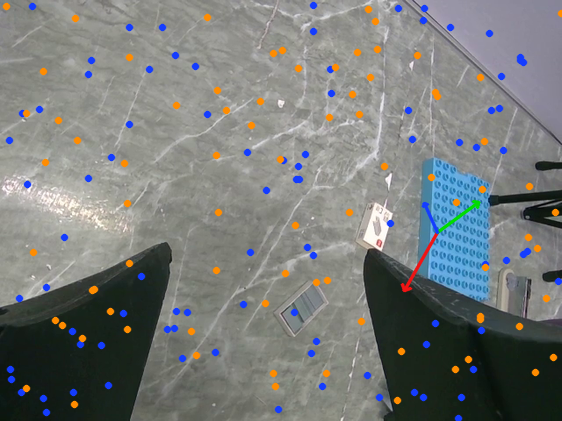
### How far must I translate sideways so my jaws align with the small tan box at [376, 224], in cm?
12.0 centimetres to the right

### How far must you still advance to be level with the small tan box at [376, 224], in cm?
17.1 centimetres

